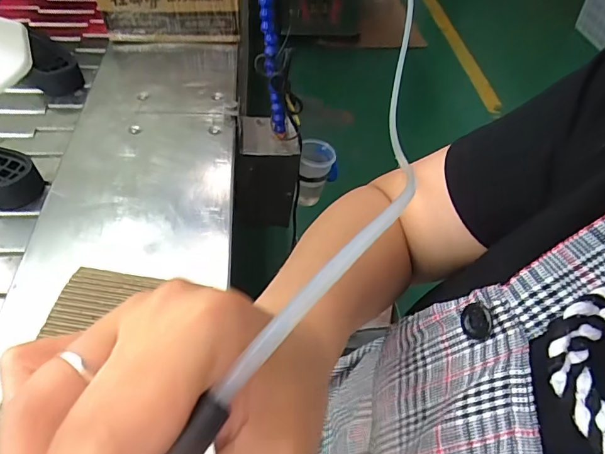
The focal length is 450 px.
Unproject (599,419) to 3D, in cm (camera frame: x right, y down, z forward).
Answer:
(12.0, 7.8, 18.0)

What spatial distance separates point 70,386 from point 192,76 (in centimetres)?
77.1

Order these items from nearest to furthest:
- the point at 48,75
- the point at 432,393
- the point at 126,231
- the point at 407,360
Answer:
the point at 432,393, the point at 407,360, the point at 126,231, the point at 48,75

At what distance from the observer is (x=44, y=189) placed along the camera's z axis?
0.664 meters

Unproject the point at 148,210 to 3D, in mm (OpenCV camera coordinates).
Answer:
(-206, -22, 596)

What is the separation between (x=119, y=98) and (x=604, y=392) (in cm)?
73.6

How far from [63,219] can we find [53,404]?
525mm

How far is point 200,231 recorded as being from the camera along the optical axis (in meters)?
0.606

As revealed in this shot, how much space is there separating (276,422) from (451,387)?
0.137m

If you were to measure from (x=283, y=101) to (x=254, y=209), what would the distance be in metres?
0.218

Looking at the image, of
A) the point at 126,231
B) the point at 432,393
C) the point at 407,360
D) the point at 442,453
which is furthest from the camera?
the point at 126,231

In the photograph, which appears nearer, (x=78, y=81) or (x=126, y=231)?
(x=126, y=231)

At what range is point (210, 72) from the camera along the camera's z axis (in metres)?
0.845

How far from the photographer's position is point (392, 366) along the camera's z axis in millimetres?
283

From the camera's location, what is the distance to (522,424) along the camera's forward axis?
8.02 inches

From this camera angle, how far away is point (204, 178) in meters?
0.641

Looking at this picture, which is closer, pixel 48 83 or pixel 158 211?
pixel 158 211

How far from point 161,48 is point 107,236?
1.476ft

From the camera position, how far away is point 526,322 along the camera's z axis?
0.711 ft

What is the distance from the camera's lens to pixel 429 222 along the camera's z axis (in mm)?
300

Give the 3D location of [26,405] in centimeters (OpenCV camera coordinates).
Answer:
(-7.4, 4.8, 11.9)

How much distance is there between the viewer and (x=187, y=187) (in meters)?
0.625
